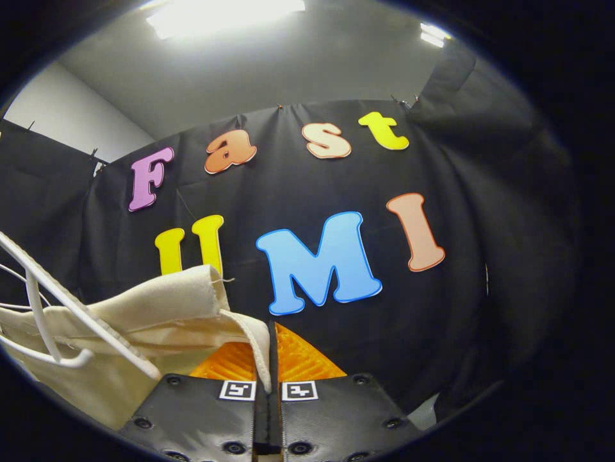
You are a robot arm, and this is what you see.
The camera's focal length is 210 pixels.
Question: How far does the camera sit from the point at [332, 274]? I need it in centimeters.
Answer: 55 cm

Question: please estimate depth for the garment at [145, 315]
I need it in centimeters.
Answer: 10 cm

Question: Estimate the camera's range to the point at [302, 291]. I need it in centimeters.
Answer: 53 cm

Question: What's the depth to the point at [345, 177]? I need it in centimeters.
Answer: 66 cm

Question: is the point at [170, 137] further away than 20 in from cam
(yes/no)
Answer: Yes

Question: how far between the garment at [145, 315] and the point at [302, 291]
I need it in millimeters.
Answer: 458 mm

